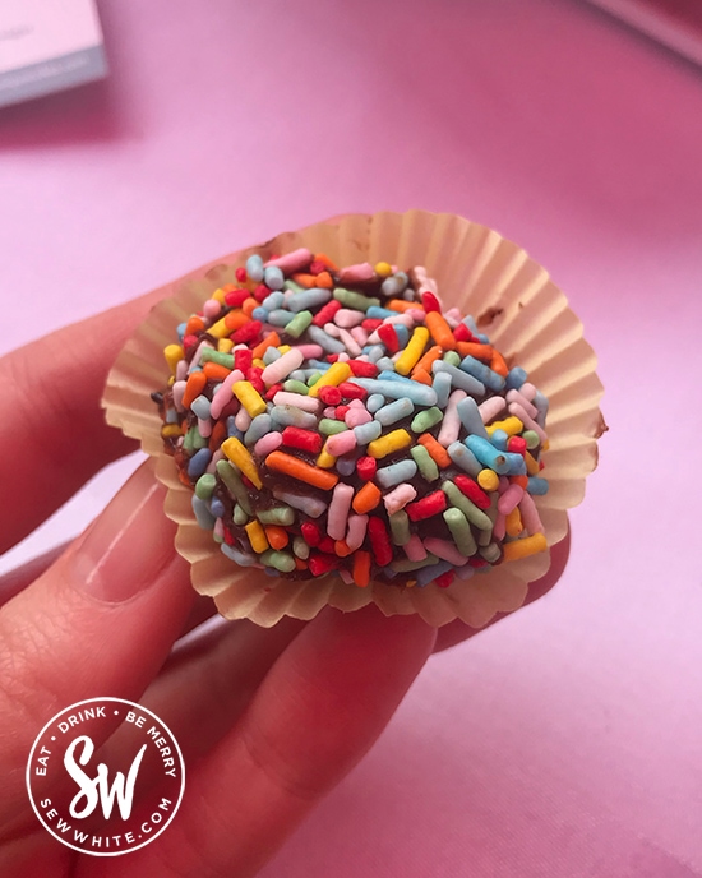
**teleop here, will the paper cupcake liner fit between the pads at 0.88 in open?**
no

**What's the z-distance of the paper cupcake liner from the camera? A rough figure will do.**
around 5 in

